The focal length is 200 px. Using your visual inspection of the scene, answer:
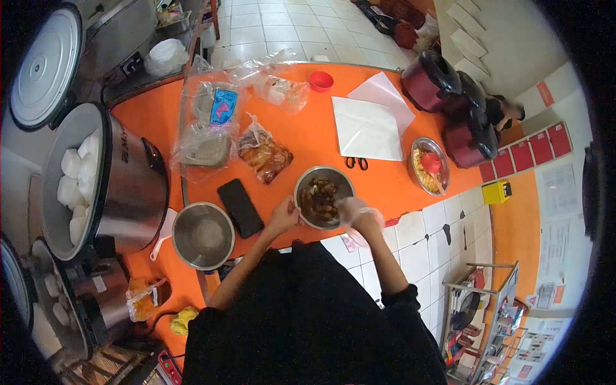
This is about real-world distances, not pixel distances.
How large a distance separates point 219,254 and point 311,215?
0.292m

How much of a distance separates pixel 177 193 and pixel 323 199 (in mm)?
436

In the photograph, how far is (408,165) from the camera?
68.3cm

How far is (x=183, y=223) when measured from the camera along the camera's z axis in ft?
1.597

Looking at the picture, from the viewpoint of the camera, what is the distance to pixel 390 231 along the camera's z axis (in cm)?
148.9

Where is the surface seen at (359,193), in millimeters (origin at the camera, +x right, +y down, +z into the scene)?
(204, 7, 626)

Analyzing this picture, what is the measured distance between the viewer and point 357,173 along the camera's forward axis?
64.0 cm

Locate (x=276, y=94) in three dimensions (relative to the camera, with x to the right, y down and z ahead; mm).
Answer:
(-65, -305, 562)

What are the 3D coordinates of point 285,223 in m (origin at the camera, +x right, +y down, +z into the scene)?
(-0.026, 0.073, 0.444)

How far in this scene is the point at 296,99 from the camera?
565 mm

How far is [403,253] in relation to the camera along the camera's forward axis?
59.14 inches

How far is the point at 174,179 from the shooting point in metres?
0.505

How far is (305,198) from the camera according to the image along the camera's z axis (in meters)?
0.562

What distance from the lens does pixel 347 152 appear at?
619 millimetres
